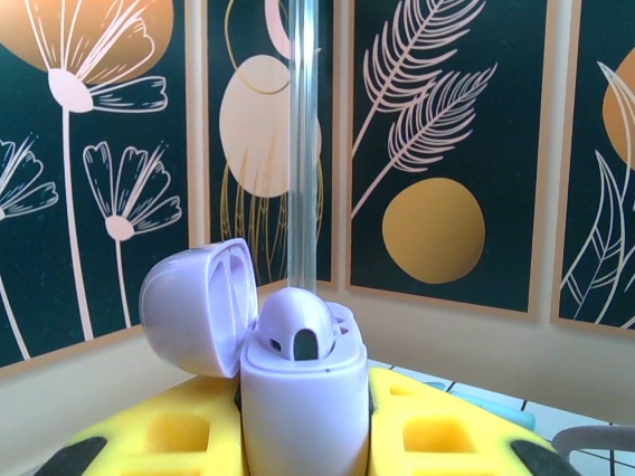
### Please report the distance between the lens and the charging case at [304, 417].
About 6.1 centimeters from the camera.

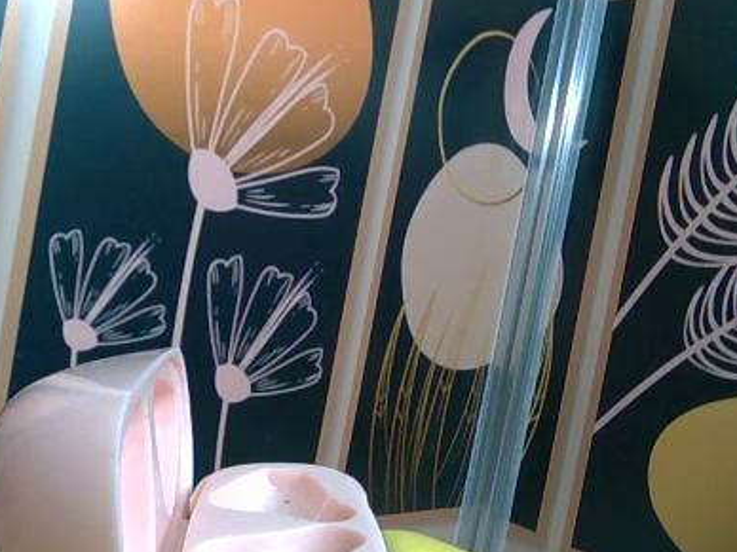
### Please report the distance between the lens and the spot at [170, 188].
About 56.4 centimeters from the camera.

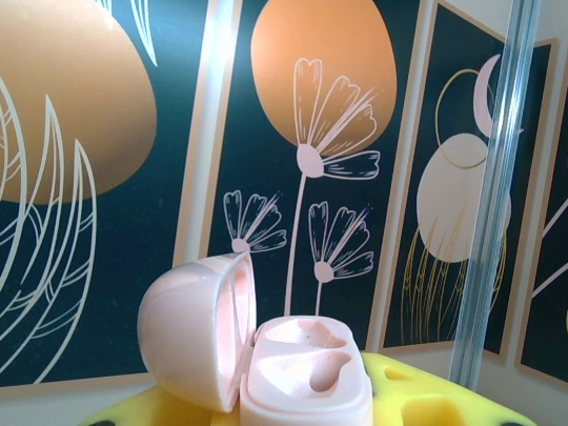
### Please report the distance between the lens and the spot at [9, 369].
About 44.0 centimeters from the camera.

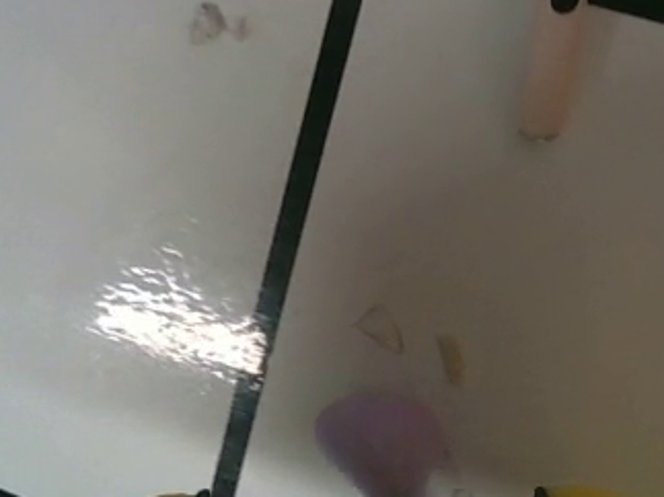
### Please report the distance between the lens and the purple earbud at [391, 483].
About 10.8 centimeters from the camera.

